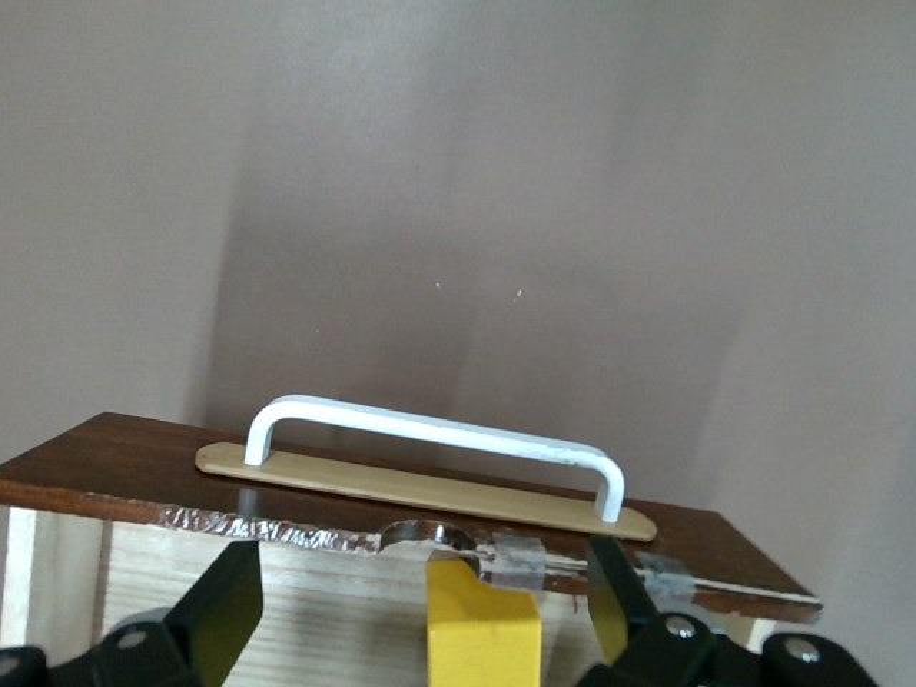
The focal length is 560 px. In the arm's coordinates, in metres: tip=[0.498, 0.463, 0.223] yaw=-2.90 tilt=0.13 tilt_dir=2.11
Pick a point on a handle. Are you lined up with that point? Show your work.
Handle: pixel (437, 437)
Where the gripper would land: (427, 444)
Error right in the picture ≈ 0.004 m
Error up in the picture ≈ 0.003 m
Picture right, in the arm's axes = (cos(yaw), sin(yaw)) = (cos(-2.90), sin(-2.90)) = (-0.971, -0.239)
Picture up, in the arm's axes = (-sin(yaw), cos(yaw)) = (0.239, -0.971)
Move = error right · picture right + error up · picture up = 0.004 · (-0.971, -0.239) + 0.003 · (0.239, -0.971) = (-0.003, -0.004) m
Goal = tip + move = (0.498, 0.463) + (-0.003, -0.004) = (0.495, 0.459) m
Length of the move = √((-0.003)² + (-0.004)²) = 0.005 m
Lined up (within 0.02 m)? 0.005 < 0.02, so yes
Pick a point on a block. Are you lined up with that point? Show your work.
Block: pixel (484, 630)
Where the gripper would land: (427, 444)
Error right in the picture ≈ 0.022 m
Error up in the picture ≈ -0.074 m
Picture right, in the arm's axes = (cos(yaw), sin(yaw)) = (cos(-2.90), sin(-2.90)) = (-0.971, -0.239)
Picture up, in the arm's axes = (-sin(yaw), cos(yaw)) = (0.239, -0.971)
Move = error right · picture right + error up · picture up = 0.022 · (-0.971, -0.239) + (-0.074) · (0.239, -0.971) = (-0.039, 0.067) m
Goal = tip + move = (0.498, 0.463) + (-0.039, 0.067) = (0.459, 0.530) m
Length of the move = √((-0.039)² + 0.067²) = 0.078 m
Lined up (within 0.02 m)? 0.078 ≥ 0.02, so no
